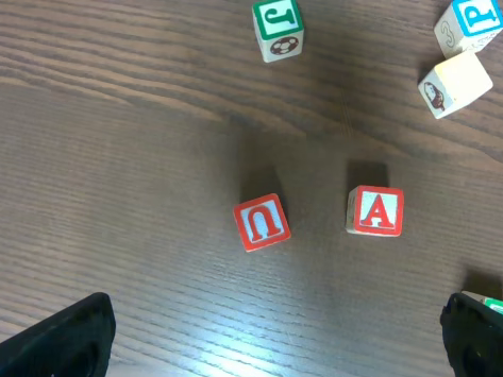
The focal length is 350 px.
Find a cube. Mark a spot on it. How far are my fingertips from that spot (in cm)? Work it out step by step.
Where the fingertips would meet: pixel (271, 313), depth ≈ 9.5 cm
Cube: pixel (457, 81), depth ≈ 22.7 cm
Forward = object depth − fingertip depth = 22.7 − 9.5 = 13.2 cm
Right of the fingertips ≈ 12.2 cm
Down from the fingertips ≈ -10.7 cm
Total distance = √(forward² + right² + down²) = √(13.2² + 12.2² + (-10.7)²) = 20.9 cm
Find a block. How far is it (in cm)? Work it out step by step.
Location: (278, 21)
Edges: (256, 34), (302, 23)
Apparent size = √((302 − 256)² + (34 − 23)²) = 47 px
Physical size ≈ 3.2 cm
Depth = focal length × physical size / apparent size = 350 × 3.2 / 47 = 23.8 cm
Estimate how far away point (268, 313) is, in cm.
23.9
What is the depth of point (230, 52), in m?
0.266
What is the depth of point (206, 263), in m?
0.245
